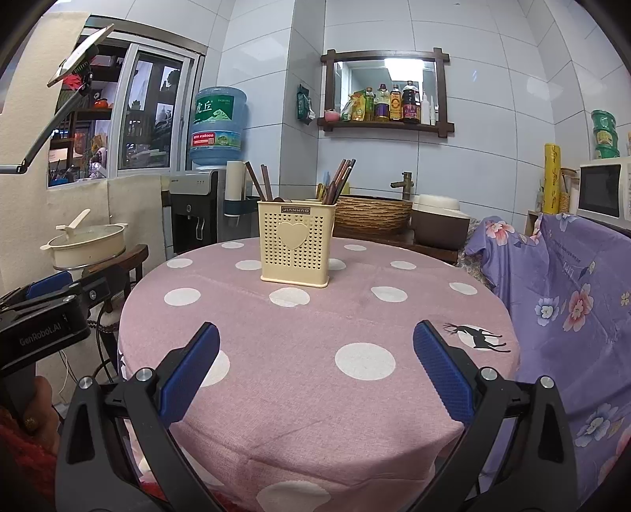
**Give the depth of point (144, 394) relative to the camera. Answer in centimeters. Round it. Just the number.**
5

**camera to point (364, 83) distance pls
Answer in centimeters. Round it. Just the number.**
114

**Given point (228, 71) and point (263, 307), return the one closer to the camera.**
point (263, 307)

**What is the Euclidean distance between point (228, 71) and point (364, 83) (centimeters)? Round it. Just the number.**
80

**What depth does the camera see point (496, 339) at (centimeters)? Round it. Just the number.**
27

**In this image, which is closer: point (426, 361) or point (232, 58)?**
point (426, 361)

